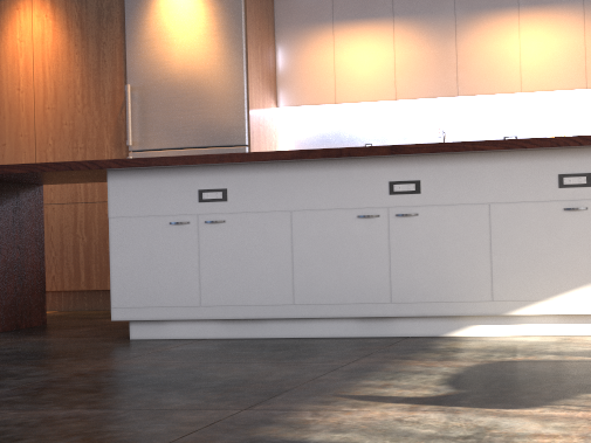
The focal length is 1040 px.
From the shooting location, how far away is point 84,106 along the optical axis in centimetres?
822

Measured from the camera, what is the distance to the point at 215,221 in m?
5.51

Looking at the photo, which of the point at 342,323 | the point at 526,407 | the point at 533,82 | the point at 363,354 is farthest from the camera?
the point at 533,82

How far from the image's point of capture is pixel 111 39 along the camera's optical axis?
814 centimetres

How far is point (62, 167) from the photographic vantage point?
571cm

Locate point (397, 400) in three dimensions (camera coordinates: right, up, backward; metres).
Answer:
(0.32, -0.57, -3.29)

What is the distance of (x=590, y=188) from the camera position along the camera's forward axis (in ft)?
15.9

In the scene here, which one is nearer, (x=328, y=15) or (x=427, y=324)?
(x=427, y=324)

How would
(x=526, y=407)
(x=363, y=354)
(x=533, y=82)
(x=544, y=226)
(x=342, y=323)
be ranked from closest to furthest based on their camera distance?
(x=526, y=407) < (x=363, y=354) < (x=544, y=226) < (x=342, y=323) < (x=533, y=82)

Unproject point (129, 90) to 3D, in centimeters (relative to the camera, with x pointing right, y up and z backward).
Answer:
(-122, 98, -800)

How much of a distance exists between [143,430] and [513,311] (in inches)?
96.9

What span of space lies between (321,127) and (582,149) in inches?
147

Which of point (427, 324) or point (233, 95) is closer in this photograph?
point (427, 324)

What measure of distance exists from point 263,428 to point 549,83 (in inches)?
206

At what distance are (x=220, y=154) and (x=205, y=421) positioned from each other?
2.46 m

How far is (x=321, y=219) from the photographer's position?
533 cm

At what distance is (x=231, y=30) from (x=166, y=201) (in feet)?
8.20

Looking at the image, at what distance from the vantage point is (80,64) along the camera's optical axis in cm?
824

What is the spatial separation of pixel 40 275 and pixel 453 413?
453 centimetres

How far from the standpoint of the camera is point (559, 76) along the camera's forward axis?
24.6ft

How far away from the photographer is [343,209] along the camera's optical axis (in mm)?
5283

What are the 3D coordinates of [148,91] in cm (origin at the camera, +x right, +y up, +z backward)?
(-109, 97, -798)

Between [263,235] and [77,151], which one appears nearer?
[263,235]
